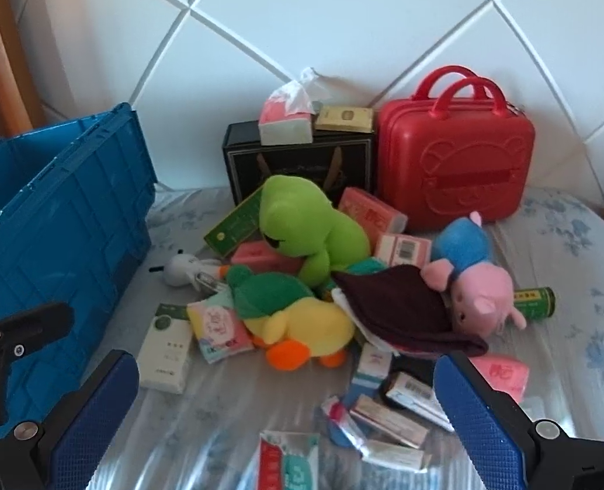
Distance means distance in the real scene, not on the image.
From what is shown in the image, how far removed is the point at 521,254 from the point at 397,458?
47.7 centimetres

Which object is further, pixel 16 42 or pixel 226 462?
pixel 16 42

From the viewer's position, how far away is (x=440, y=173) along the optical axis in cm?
58.8

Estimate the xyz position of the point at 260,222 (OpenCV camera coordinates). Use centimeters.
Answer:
(-5.9, -3.2, 51.7)

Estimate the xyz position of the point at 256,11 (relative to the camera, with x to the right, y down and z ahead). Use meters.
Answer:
(-0.087, -0.468, 0.604)

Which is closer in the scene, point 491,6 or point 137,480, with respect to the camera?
point 137,480

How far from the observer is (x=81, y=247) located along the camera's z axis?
44.3 cm

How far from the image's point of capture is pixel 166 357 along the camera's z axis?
48.9 cm

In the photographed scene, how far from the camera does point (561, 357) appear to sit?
1.484ft

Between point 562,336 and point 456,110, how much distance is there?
43.7 cm

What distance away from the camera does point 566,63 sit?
572mm

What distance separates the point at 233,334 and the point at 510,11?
0.81 meters

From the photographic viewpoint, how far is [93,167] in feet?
1.51

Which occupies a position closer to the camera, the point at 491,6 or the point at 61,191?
the point at 61,191

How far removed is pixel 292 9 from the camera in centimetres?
59.8

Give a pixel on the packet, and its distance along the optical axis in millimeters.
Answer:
(288, 471), 376 millimeters

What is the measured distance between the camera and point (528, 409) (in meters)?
0.40

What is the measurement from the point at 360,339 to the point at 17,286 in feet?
1.44
